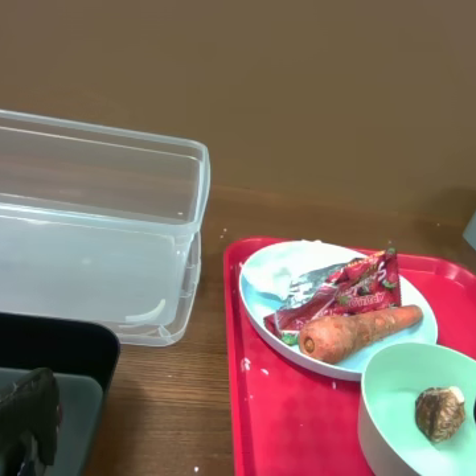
Working rightmost-first in the camera view, which should be grasped before the other, the carrot at (333,336) or the small brown food scrap at (439,403)?
1) the carrot
2) the small brown food scrap
2
Is it true that the part of the plate at (321,253) is anywhere but the left half of the image?
1) yes
2) no
1
If sunlight bounced off a mirror at the small brown food scrap at (439,403) and landed on the carrot at (333,336), which way in the frame would the reflected light travel, left or right?
1) right
2) left
2
